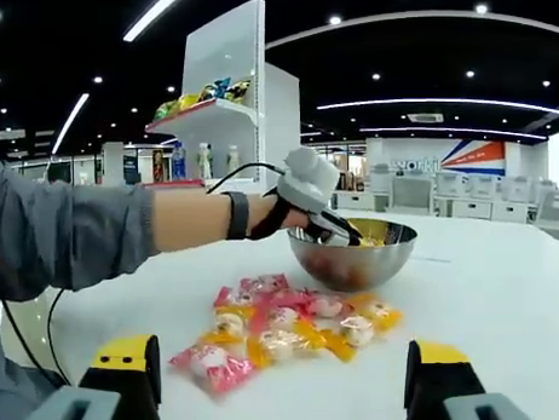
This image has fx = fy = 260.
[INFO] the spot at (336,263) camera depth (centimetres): 30.3
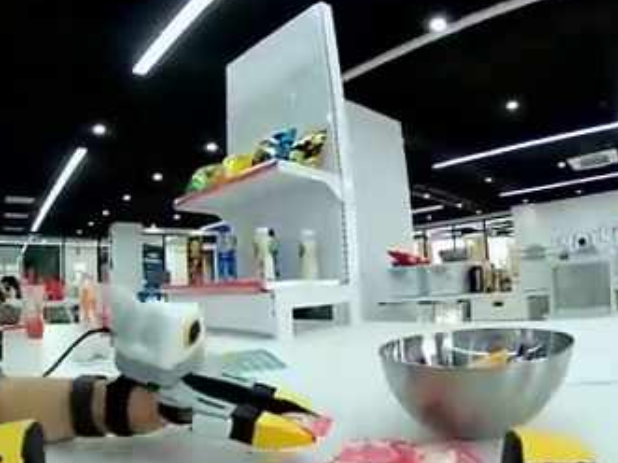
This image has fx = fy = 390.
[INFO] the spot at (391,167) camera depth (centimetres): 379.6
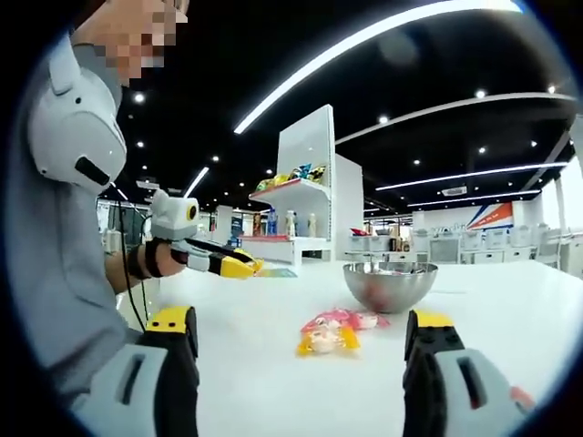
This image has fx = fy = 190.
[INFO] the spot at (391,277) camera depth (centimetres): 26.4
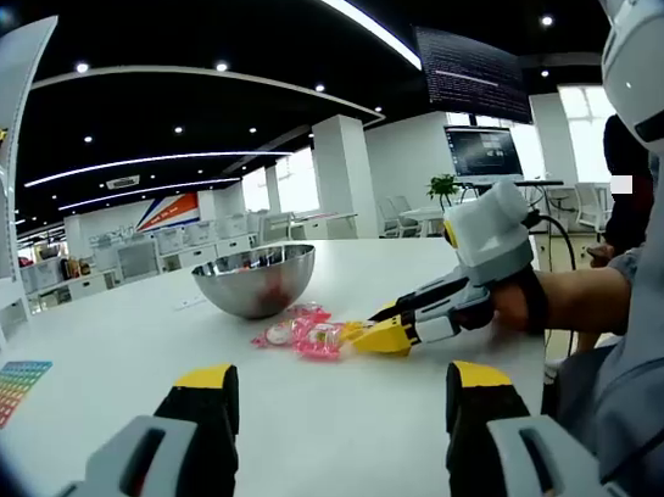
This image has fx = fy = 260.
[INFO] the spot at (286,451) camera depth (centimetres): 13.3
